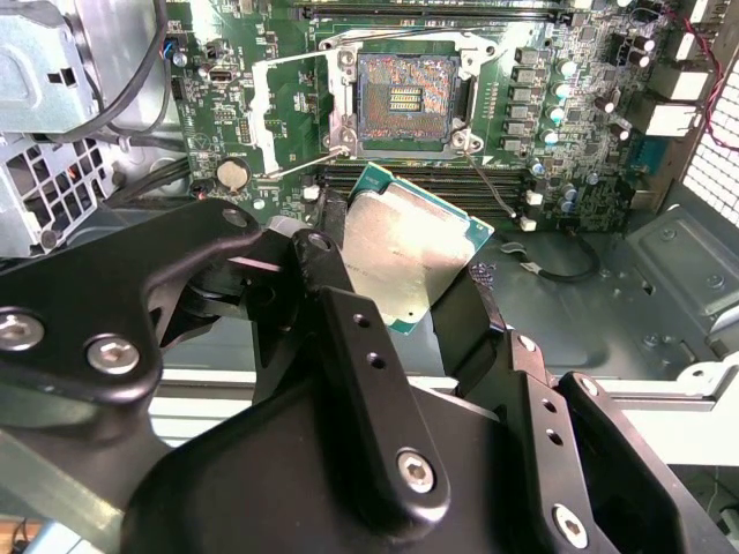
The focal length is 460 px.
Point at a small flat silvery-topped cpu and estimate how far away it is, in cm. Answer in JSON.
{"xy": [410, 255], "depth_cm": 14.5}
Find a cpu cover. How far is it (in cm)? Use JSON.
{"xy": [262, 110], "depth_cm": 28.5}
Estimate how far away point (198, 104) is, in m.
0.284
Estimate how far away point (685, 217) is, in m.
0.256
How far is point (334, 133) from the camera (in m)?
0.286
